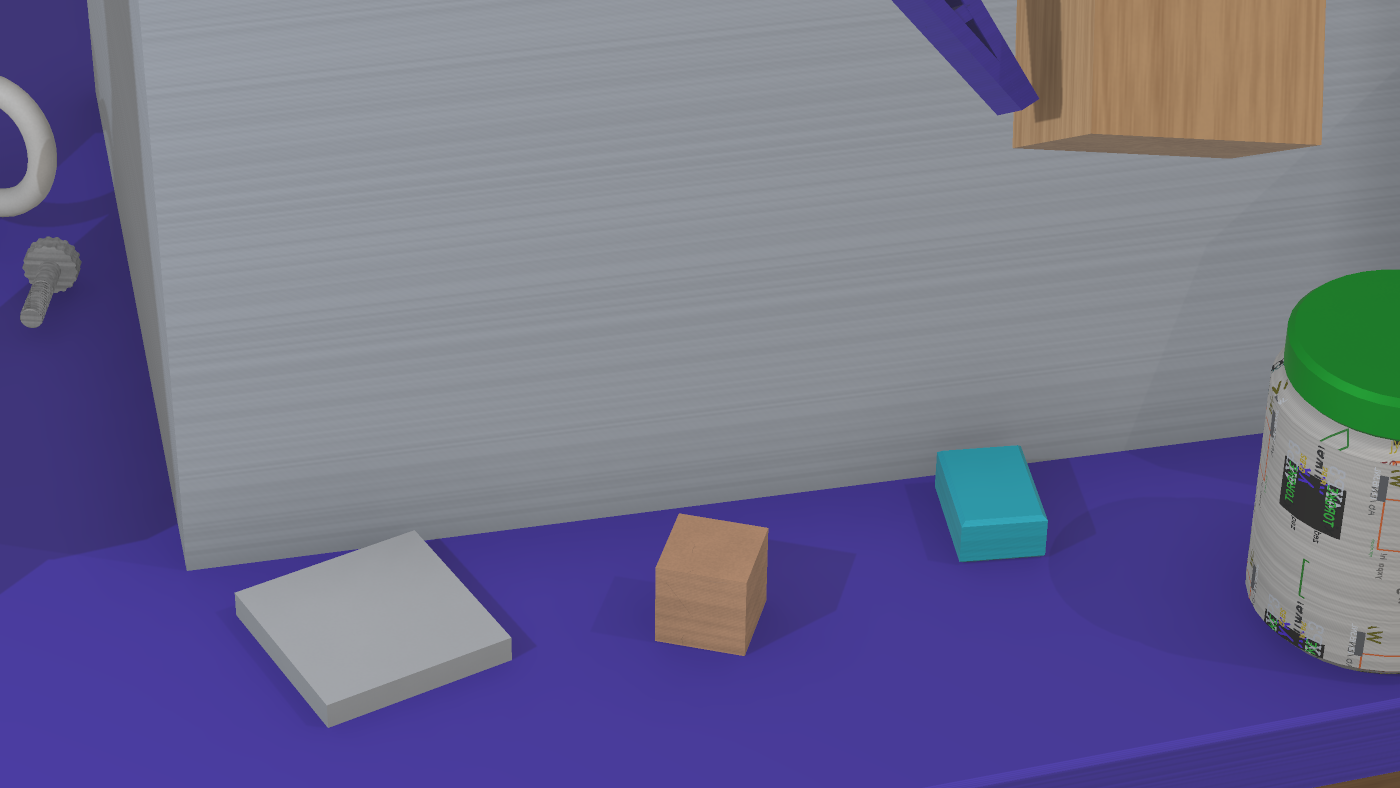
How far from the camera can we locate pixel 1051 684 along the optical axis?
3.660 ft

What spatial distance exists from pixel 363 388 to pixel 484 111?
0.10 m

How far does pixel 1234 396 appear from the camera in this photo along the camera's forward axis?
121.2 centimetres

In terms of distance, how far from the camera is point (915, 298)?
116.0cm

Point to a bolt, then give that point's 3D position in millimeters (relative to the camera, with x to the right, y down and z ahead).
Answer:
(47, 275), at (-224, -41, 1267)

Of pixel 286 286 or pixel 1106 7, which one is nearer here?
pixel 1106 7

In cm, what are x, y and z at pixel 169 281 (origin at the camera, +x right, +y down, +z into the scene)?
(-15.7, -3.3, 109.4)

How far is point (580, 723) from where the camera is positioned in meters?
1.10

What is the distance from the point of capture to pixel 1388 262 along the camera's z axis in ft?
3.92

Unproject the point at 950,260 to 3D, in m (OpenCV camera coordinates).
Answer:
(0.078, -0.042, 1.154)

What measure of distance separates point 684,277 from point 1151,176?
150 millimetres

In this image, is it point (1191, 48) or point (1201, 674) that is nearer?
point (1191, 48)

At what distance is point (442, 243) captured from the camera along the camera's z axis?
1.11m

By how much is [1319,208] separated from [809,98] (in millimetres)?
180

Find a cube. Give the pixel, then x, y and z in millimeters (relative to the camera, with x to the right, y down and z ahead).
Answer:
(711, 584), at (3, 57, 1112)

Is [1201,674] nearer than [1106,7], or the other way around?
[1106,7]

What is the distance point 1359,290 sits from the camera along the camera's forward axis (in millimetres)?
1109

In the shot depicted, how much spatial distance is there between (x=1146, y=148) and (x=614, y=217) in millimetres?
390

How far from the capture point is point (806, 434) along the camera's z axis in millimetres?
1180
